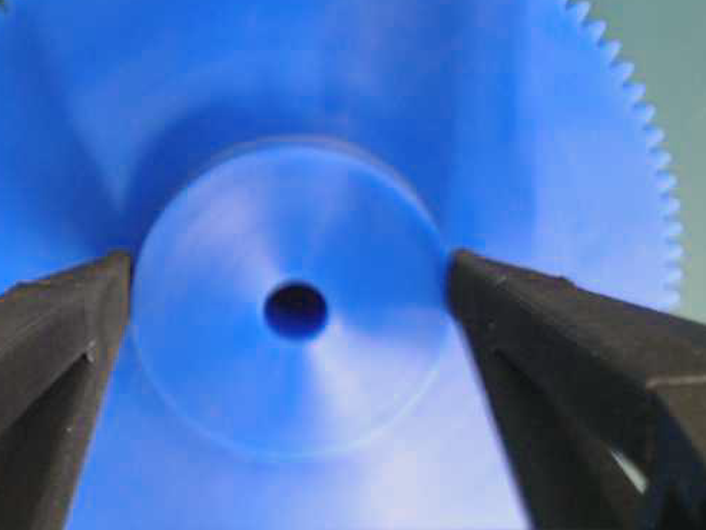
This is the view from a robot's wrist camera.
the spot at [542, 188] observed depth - 17.6 centimetres
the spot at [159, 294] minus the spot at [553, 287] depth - 3.1 centimetres
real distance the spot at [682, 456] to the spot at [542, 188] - 9.3 centimetres
